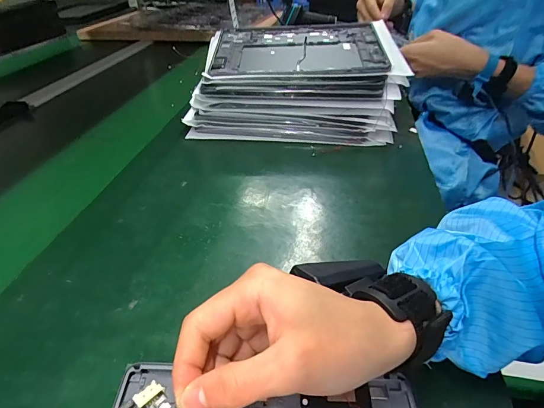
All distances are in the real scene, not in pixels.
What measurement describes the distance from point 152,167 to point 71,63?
927 millimetres

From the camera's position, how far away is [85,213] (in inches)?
15.15

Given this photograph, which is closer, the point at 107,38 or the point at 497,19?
the point at 497,19

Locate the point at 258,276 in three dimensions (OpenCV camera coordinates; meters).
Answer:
(-0.007, 0.035, 0.173)

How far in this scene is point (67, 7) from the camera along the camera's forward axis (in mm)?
1511

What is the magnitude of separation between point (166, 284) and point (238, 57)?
37.7 centimetres

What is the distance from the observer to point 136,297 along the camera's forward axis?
29.5 cm

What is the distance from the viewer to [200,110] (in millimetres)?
520

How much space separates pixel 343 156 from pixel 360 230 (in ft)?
0.523

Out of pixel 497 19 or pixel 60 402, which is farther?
pixel 497 19

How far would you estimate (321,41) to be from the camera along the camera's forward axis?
55.4 centimetres

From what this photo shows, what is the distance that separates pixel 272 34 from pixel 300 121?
0.183 metres

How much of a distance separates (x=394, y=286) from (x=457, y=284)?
0.125ft

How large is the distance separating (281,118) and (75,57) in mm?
953

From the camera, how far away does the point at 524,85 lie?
2.008 ft

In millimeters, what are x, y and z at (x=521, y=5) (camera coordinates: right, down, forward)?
(389, -309, 551)

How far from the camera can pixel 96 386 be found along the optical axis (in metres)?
0.238

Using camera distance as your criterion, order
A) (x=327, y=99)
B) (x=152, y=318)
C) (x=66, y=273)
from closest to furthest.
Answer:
(x=152, y=318), (x=66, y=273), (x=327, y=99)

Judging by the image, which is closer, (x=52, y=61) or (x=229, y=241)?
(x=229, y=241)

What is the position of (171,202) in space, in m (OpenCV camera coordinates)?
(-0.115, -0.002, 0.401)

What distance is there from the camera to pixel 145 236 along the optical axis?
0.355m

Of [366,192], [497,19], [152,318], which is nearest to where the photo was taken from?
[152,318]

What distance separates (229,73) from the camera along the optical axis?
1.637 feet
